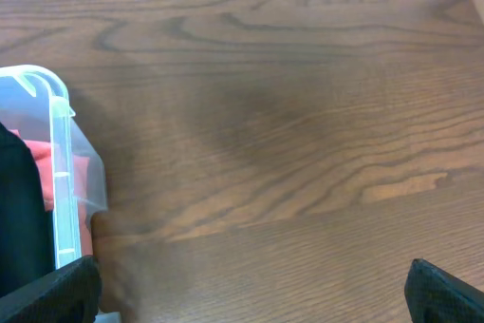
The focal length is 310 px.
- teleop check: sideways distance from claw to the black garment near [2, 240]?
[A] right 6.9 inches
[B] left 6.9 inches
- B
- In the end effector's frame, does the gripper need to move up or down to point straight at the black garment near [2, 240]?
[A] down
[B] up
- A
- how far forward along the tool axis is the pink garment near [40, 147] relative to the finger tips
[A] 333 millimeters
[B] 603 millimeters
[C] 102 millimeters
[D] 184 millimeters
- D
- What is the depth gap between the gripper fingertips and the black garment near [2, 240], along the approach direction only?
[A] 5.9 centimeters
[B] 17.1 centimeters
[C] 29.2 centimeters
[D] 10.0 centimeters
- D
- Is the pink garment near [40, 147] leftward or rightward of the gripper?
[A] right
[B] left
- B
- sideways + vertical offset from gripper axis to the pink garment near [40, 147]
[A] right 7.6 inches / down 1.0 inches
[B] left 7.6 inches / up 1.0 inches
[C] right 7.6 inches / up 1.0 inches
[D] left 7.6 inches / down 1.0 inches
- D
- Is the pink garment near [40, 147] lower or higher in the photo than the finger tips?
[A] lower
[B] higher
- B
